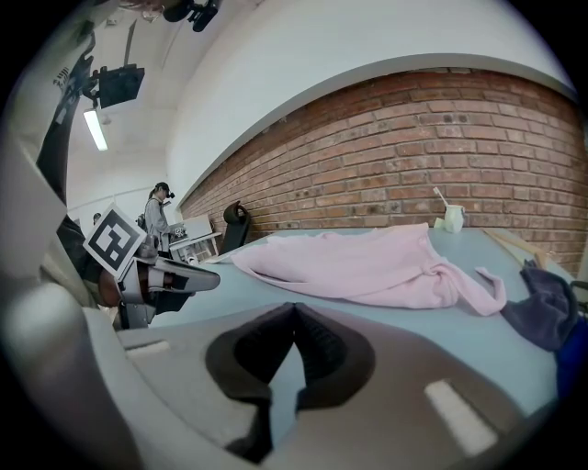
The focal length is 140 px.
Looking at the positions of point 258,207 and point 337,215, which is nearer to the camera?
point 337,215

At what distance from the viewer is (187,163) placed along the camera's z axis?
1445mm

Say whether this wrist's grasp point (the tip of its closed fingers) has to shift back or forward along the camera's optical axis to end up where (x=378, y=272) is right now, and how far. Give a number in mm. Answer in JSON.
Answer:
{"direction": "forward", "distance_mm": 85}

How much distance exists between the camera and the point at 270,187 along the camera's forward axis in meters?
0.900

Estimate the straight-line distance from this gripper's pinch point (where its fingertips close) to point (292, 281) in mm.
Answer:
158

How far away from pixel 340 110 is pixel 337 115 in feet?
0.087

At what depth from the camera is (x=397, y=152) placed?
445mm

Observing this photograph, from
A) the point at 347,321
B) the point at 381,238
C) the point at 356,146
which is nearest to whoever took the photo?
the point at 347,321

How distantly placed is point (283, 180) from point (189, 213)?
253.7 centimetres

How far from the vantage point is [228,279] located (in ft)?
1.185

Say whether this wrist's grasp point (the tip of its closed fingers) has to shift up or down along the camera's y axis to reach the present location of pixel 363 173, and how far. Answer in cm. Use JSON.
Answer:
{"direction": "up", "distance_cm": 32.9}

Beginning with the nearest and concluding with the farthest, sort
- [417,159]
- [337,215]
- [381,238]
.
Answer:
[381,238] < [417,159] < [337,215]

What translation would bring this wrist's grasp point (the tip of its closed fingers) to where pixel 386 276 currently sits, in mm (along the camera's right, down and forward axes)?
(138, 8, 70)

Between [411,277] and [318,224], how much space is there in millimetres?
625

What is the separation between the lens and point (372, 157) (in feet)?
1.673

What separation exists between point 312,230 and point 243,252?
42.3cm

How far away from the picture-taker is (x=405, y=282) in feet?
0.521

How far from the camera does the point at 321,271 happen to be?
0.231 metres

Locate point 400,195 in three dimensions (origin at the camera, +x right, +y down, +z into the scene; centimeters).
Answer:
(43.6, -16.3, 49.3)

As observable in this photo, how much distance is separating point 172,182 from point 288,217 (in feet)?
10.334

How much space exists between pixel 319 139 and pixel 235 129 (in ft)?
1.896

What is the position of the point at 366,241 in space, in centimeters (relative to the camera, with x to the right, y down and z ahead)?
(16.5, 1.7, 30.8)

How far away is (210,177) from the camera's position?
1.392 m

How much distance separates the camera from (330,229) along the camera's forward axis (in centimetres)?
71.4

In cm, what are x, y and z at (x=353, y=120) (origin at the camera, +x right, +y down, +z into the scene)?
(25.7, -51.7, 49.7)

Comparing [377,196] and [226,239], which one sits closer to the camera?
[377,196]

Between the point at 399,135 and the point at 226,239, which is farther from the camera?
the point at 226,239
